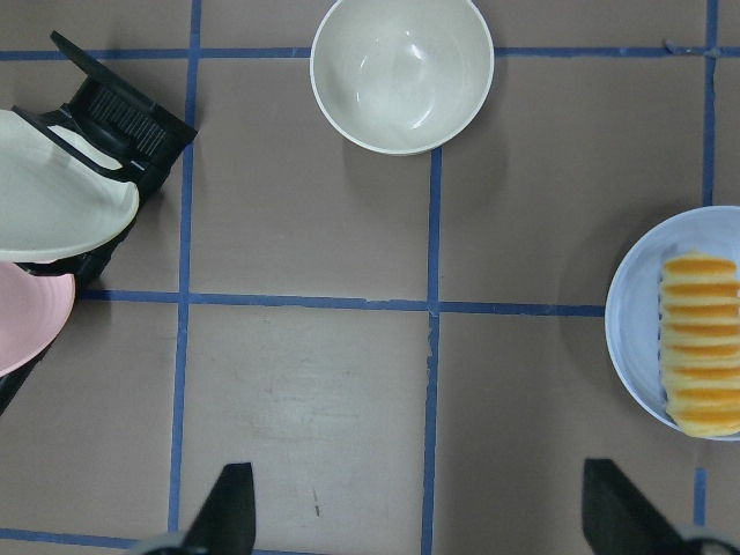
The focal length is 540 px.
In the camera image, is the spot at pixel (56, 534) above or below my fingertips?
Below.

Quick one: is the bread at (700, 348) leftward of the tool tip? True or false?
False.

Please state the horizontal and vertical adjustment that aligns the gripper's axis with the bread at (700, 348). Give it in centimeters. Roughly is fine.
25 cm right, 3 cm down.

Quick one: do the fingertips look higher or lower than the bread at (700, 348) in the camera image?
Lower.

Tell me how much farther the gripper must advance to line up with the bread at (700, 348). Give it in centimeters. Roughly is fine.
27 cm.

